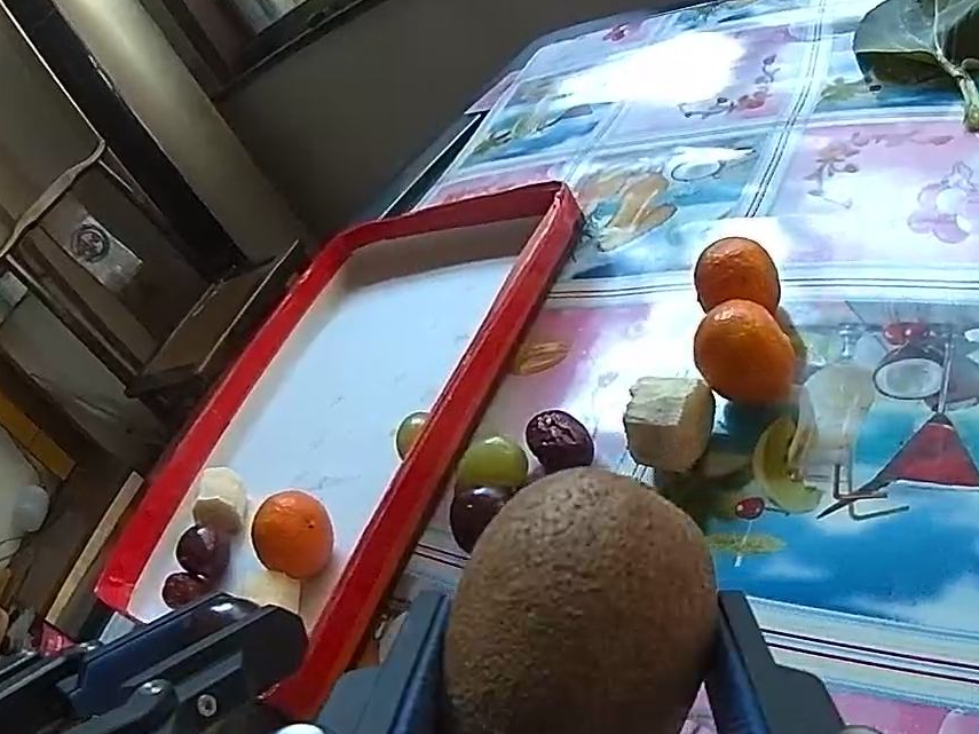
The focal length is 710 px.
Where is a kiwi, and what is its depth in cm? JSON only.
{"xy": [579, 633], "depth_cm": 8.4}
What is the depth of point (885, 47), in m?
0.362
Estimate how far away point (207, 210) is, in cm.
161.8
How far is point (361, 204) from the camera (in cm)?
189.2
